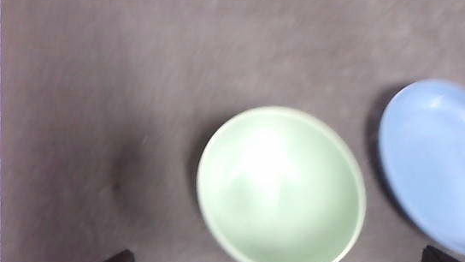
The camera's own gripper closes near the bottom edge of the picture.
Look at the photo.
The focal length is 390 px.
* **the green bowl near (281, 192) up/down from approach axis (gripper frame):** 0.07 m down
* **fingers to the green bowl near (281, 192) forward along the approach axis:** 0.22 m
